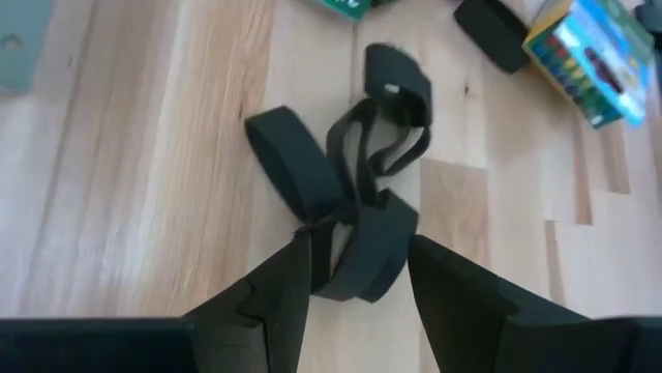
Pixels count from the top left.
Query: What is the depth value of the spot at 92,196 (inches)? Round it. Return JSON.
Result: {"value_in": 5}
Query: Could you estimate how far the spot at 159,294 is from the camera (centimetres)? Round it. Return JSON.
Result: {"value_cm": 13}
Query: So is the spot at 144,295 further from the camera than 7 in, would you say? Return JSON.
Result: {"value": false}
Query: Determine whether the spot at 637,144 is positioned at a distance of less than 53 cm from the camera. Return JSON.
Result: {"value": true}
